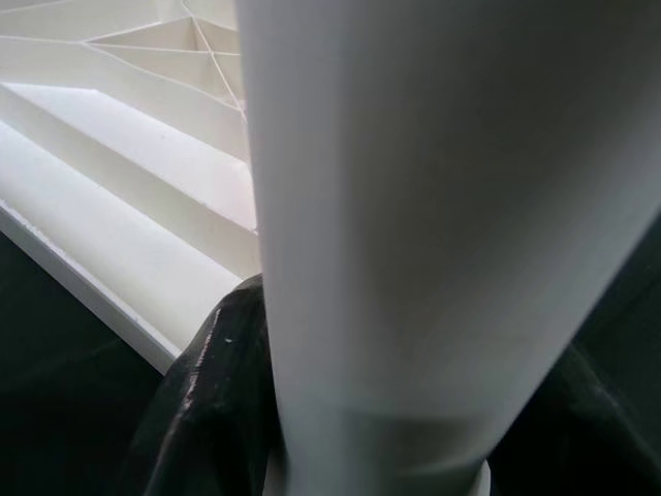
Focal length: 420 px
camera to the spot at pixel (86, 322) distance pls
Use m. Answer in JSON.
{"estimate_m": 0.127}
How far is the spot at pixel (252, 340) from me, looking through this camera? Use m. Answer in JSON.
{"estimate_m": 0.061}
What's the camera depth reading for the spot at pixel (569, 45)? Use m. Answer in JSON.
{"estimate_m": 0.041}
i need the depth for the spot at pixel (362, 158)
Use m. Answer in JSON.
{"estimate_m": 0.050}
